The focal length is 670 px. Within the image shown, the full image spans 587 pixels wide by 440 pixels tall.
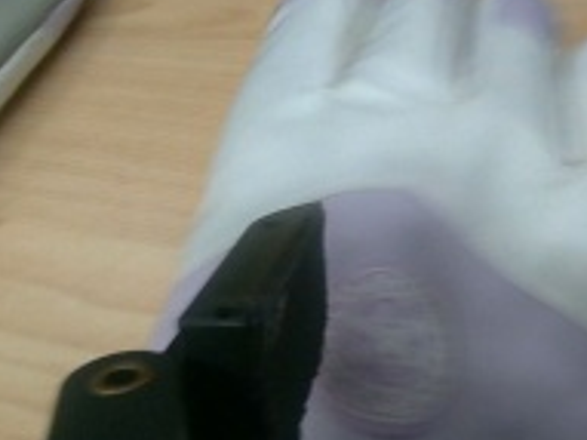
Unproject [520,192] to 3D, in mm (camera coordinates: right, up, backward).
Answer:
(44, 5, -125)

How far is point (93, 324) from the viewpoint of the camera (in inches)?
7.04

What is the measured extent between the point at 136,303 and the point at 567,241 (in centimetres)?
11.0

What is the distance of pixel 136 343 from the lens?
0.174 meters

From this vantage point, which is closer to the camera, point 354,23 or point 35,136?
point 354,23

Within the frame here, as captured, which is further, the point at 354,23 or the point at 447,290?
the point at 354,23

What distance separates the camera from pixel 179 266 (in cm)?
18.4

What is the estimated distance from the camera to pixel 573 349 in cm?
10.2

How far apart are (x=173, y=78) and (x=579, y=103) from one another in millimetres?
130

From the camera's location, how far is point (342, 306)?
11.2 cm

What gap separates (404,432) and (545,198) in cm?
5.5

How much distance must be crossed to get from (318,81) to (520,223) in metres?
0.061

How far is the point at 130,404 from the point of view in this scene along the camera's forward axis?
66mm

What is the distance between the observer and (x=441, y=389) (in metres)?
0.100

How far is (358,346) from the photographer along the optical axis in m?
0.108

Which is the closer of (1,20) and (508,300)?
(508,300)

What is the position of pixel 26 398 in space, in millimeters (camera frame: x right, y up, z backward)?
(-61, -42, -171)
